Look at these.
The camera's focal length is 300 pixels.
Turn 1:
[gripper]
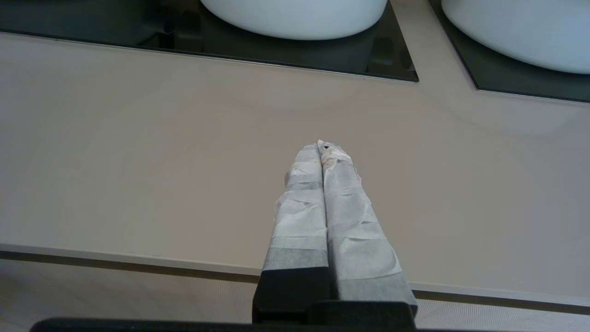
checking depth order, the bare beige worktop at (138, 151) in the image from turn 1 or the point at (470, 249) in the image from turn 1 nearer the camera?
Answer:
the point at (470, 249) in the image from turn 1
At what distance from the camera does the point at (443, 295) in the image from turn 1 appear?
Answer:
24.0 cm
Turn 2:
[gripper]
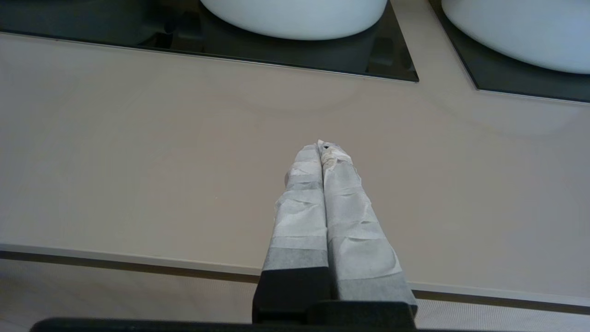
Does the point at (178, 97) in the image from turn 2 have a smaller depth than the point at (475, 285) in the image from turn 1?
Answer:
no
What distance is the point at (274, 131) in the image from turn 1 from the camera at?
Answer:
33.4 cm
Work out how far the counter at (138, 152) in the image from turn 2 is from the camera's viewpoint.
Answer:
30.2 cm
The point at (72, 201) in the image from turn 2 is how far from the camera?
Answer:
26.3 cm
